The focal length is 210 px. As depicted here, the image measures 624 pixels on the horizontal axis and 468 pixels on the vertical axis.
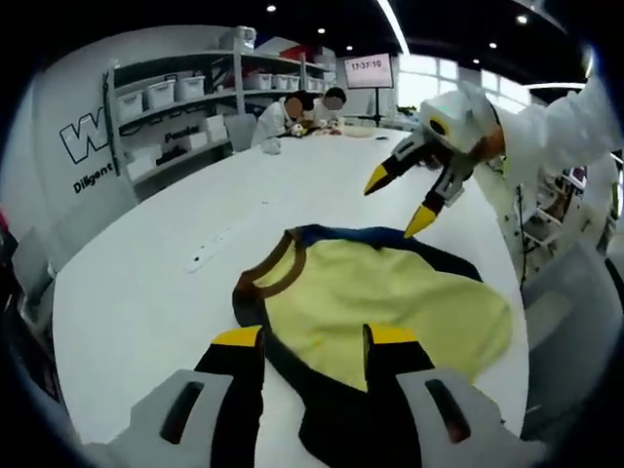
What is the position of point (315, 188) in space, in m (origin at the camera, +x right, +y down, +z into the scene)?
(-0.004, -0.122, 0.558)

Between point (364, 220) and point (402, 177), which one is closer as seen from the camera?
point (364, 220)

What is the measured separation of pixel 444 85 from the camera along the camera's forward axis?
3301mm

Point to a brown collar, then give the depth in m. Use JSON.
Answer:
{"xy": [268, 273], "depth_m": 0.300}

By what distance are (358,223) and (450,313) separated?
0.833 ft

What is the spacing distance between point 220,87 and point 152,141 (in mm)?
1033

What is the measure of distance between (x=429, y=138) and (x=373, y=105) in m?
2.071

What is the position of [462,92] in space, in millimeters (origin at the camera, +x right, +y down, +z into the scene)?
(157, -152, 140)

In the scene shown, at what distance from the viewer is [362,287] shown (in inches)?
10.09

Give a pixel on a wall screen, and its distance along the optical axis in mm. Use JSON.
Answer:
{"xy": [370, 70], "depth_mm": 1467}

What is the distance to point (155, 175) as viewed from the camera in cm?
170.4

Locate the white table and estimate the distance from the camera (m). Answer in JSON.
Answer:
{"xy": [146, 283], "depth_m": 0.286}

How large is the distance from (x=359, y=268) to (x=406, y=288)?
0.259ft

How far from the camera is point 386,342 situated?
0.081m

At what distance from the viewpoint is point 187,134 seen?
6.772 ft

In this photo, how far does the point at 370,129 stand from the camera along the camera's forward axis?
1510 millimetres

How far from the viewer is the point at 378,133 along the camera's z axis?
1392mm

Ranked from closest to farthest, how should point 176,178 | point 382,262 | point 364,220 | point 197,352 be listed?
1. point 197,352
2. point 382,262
3. point 364,220
4. point 176,178

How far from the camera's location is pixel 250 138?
1.888m

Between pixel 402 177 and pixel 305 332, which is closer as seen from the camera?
pixel 305 332
